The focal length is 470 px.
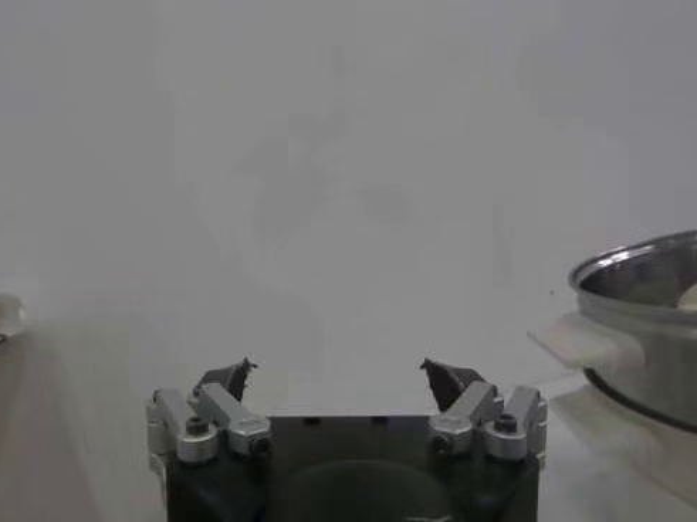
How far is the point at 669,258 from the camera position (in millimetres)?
444

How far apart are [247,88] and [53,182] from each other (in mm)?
298

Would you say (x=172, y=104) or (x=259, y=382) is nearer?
(x=172, y=104)

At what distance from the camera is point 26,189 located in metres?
0.609

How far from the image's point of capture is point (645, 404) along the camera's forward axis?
0.306 m

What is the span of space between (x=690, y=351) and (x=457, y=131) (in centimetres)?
46.4

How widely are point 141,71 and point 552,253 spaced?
0.639 meters

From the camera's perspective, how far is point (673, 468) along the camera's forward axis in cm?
30.1

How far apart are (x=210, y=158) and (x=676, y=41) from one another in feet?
2.201

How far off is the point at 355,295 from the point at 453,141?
26.0 centimetres

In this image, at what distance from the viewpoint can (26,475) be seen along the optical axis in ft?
2.202

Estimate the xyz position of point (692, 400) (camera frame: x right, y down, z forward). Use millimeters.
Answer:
(193, 79, 277)

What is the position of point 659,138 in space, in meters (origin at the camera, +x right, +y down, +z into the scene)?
(0.447, -0.177, 0.706)

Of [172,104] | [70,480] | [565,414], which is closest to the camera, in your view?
[565,414]

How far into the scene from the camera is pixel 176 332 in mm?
663

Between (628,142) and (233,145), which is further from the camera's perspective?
(628,142)

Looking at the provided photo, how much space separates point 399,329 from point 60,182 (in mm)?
526

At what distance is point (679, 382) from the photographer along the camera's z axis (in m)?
0.281

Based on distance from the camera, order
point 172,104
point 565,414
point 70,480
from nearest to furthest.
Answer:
point 565,414, point 172,104, point 70,480

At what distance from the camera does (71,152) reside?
2.003ft

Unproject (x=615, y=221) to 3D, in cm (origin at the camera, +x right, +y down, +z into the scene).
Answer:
(39.2, -5.8, 71.8)

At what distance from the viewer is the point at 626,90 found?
690mm

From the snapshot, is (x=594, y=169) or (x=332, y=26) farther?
(x=594, y=169)
